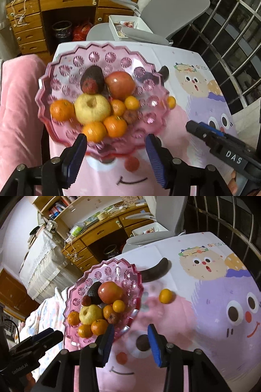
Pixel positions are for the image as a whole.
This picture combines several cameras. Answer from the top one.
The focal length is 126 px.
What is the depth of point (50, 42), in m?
1.139
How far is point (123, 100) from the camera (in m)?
0.282
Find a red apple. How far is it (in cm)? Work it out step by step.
Pixel: (120, 85)
Opposite edges: (112, 72), (128, 96)
Apparent size = √((128 − 112)² + (96 − 72)²) = 29 px
Physical size ≈ 6.3 cm
Distance = focal length × physical size / apparent size = 126 × 6.3 / 29 = 27.4 cm
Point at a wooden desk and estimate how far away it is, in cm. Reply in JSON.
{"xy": [54, 8], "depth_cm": 72.1}
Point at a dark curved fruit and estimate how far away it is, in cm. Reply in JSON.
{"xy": [164, 72], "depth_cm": 35.8}
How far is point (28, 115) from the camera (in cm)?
42.7
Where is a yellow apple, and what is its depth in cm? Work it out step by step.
Pixel: (92, 108)
Opposite edges: (75, 111), (109, 103)
Apparent size = √((109 − 75)² + (111 − 103)²) = 35 px
Physical size ≈ 6.8 cm
Distance = focal length × physical size / apparent size = 126 × 6.8 / 35 = 24.5 cm
